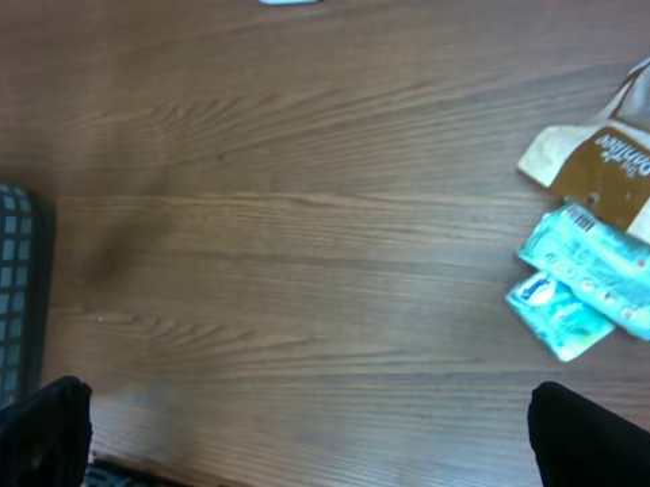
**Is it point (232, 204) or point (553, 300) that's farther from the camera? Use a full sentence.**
Comparing how far point (232, 204) and point (553, 300) are from the camera, the farther is point (232, 204).

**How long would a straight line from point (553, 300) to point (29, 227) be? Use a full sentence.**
The distance from point (553, 300) to point (29, 227) is 65.8 cm.

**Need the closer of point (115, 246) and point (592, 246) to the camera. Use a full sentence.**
Depth-wise, of point (115, 246) and point (592, 246), the nearer is point (592, 246).

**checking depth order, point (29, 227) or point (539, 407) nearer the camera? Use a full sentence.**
For point (29, 227) versus point (539, 407), closer to the camera is point (539, 407).

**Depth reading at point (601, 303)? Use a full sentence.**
The camera sees point (601, 303) at a depth of 36.4 cm.

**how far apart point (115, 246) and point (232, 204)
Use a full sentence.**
From point (115, 246) to point (232, 204) it is 19.5 cm.

